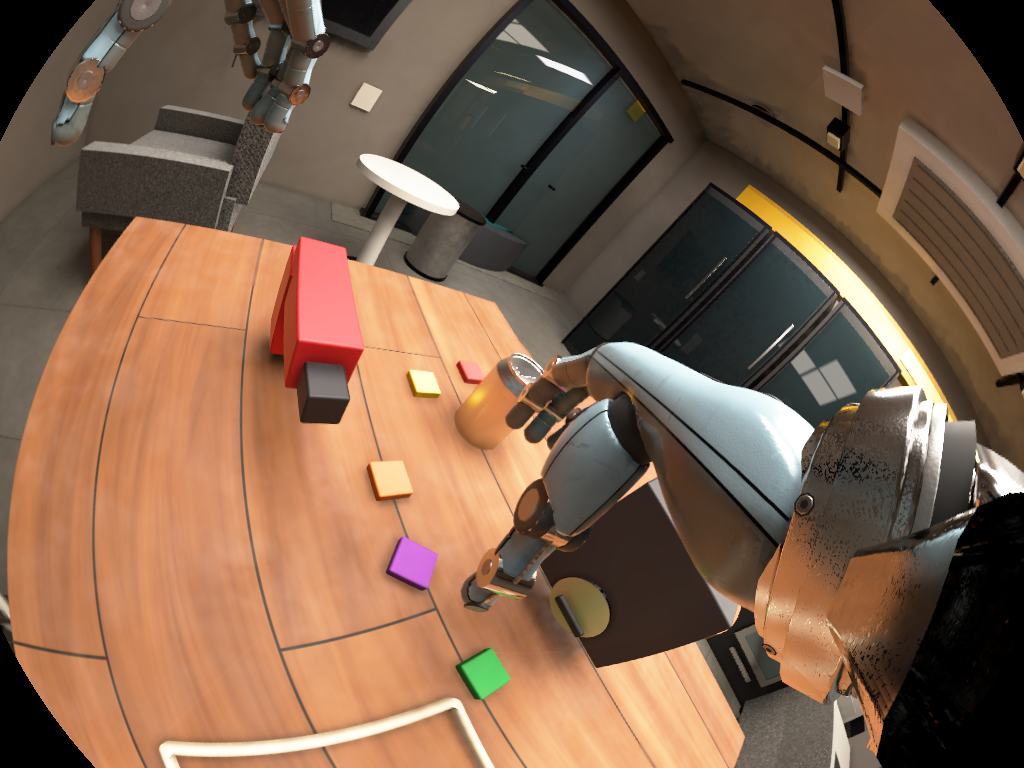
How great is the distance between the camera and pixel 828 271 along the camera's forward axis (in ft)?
6.287

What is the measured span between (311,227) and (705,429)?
2622 mm

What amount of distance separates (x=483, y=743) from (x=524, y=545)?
21.8cm

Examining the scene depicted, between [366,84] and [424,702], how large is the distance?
3052mm

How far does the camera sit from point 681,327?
2638mm

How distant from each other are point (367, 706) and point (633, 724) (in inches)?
11.23

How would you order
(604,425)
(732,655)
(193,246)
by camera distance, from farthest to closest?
1. (732,655)
2. (193,246)
3. (604,425)

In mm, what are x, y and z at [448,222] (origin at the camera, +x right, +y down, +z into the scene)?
(-451, -1147, 2213)

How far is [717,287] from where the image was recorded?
7.727 feet

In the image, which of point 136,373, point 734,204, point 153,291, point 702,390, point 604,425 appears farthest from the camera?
point 734,204

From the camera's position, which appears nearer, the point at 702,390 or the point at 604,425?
the point at 702,390

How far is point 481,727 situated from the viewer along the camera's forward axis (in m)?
0.167

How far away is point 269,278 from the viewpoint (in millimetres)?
341

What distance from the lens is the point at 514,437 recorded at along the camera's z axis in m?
0.451

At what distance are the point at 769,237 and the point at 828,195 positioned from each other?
132.3 cm

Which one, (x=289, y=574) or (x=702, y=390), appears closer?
(x=702, y=390)

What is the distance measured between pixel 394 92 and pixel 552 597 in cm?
305.8

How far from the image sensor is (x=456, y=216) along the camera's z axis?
2186 millimetres

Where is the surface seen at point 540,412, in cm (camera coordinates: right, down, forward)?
(2.1, 2.1, 24.6)

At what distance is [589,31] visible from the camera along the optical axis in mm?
1746

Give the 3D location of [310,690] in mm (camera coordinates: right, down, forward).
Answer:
(-129, 196, 127)

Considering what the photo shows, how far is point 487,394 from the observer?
1.186ft

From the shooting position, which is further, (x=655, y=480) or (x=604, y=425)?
(x=655, y=480)
